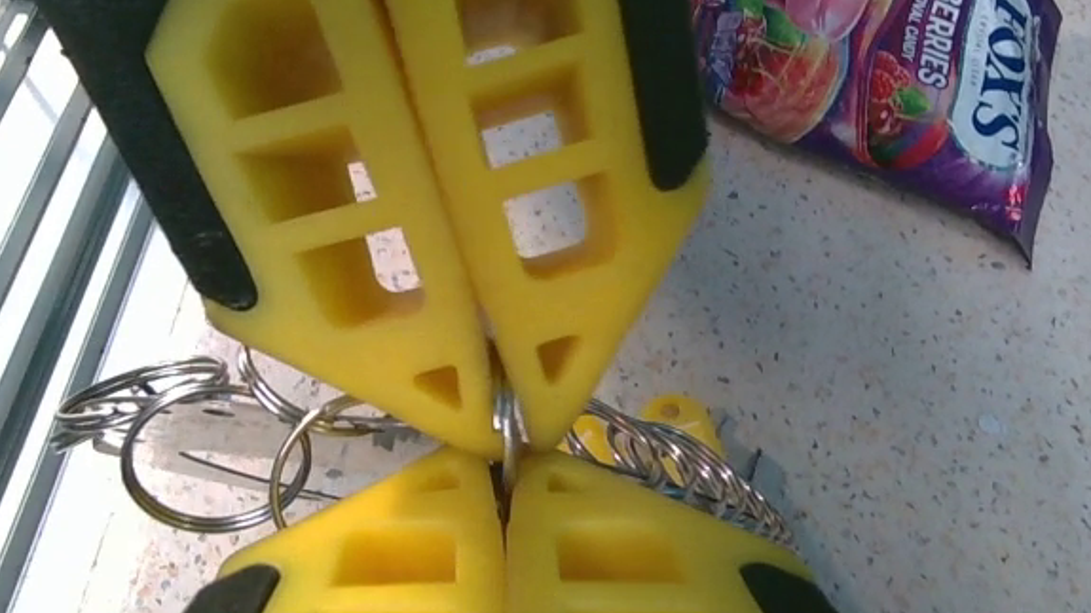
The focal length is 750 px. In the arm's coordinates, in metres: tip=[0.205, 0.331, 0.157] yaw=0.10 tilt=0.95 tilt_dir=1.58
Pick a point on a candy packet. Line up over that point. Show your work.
Candy packet: pixel (887, 57)
Where the gripper would land: (447, 551)
Gap right in the image ≈ 0.165 m
Gap up in the image ≈ 0.171 m
Image right, in the arm's axes = (cos(yaw), sin(yaw)) = (cos(0.10), sin(0.10)) = (0.995, 0.100)
Image up, in the arm's axes = (-sin(yaw), cos(yaw)) = (-0.100, 0.995)
Move = gap right · image right + gap up · image up = 0.165 · (0.995, 0.100) + 0.171 · (-0.100, 0.995) = (0.147, 0.187) m
Target = tip + move = (0.205, 0.331) + (0.147, 0.187) = (0.352, 0.518) m
Distance to move = √(0.147² + 0.187²) = 0.238 m
Lined up before the move (within 0.02 m)? 0.238 ≥ 0.02, so no
